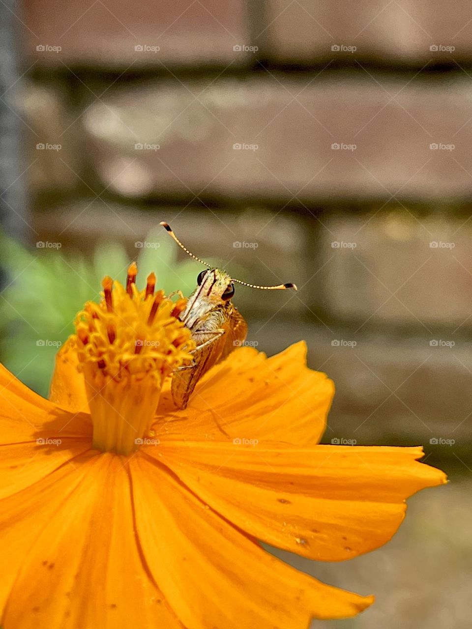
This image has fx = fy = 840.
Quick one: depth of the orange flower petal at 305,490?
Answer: about 7.1 cm
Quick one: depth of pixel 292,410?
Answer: about 8.1 cm
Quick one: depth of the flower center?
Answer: about 7.0 cm
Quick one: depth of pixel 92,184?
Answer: about 10.5 cm
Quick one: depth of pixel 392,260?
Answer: about 10.5 cm
